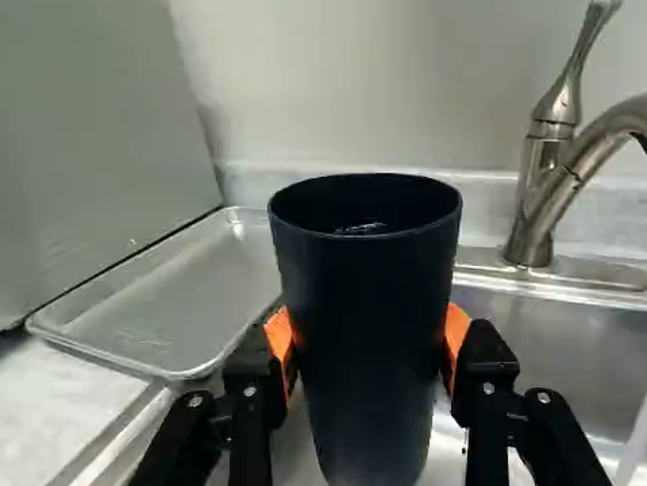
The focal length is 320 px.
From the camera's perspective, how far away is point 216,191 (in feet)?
1.887

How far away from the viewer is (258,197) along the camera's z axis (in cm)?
59.5

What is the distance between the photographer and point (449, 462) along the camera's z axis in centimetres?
37.4

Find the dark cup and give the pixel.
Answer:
(368, 324)

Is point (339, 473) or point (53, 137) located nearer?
point (339, 473)

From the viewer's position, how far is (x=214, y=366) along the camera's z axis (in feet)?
0.948

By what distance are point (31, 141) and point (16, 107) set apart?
31mm

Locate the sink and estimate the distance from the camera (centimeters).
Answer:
[569,359], 33.4 centimeters

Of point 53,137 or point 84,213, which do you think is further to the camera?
point 84,213

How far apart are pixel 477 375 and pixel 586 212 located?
15.92 inches

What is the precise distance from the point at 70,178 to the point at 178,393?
0.264 meters

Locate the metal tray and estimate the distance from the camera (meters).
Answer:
[178,299], 0.404 meters

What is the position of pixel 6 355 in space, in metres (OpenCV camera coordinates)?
(-0.312, 0.112, 0.351)

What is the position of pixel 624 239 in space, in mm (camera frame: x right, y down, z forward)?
(395, -5, 374)

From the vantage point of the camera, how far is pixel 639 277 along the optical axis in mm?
323

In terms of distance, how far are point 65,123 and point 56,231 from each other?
0.113m

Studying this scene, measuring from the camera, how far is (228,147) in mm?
607

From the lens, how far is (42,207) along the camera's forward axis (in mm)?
362

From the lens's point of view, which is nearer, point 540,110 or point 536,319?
point 540,110

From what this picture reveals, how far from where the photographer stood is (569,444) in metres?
0.091
